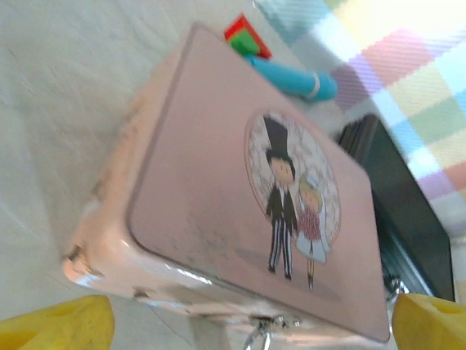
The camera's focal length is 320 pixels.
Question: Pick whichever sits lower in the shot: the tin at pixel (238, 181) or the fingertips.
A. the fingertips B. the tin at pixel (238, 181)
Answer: A

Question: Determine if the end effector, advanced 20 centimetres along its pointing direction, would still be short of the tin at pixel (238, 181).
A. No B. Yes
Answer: A

